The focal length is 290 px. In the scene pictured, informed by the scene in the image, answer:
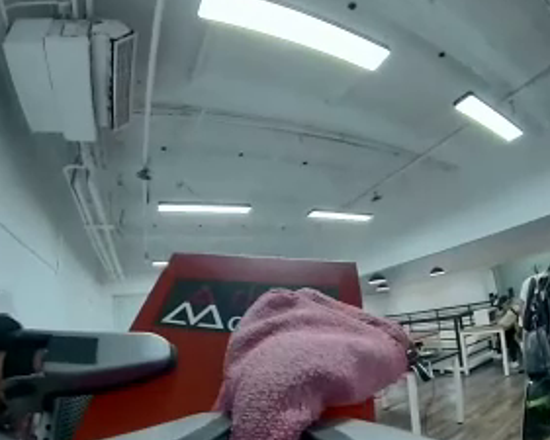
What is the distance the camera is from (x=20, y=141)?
82.92 inches

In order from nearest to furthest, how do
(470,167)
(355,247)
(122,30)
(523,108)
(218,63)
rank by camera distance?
(122,30) < (218,63) < (523,108) < (470,167) < (355,247)

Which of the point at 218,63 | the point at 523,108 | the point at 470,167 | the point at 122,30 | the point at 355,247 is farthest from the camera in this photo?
the point at 355,247

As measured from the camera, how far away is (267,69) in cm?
259.6

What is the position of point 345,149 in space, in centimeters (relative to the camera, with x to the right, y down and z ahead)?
(93.2, -94.9, 391.4)

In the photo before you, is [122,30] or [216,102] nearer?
[122,30]

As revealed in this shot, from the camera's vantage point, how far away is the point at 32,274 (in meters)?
2.319

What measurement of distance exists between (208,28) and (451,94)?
255.5cm

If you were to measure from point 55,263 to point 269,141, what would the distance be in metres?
2.984

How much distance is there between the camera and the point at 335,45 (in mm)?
1719

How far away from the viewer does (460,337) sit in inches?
154.64

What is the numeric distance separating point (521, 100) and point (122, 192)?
5.476 metres

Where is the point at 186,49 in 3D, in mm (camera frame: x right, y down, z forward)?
(-707, -1417, 2276)

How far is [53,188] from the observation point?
3.044 metres

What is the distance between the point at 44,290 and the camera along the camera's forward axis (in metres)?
2.571

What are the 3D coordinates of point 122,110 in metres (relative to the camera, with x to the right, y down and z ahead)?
(-1.152, -0.866, 2.100)

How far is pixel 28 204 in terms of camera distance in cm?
231.9

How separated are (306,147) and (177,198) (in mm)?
2278

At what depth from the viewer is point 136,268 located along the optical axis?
5.632 metres

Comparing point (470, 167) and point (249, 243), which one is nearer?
point (470, 167)

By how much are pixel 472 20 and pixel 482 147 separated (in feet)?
7.715

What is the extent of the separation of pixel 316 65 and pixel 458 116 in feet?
6.505

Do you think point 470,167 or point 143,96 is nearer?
point 143,96
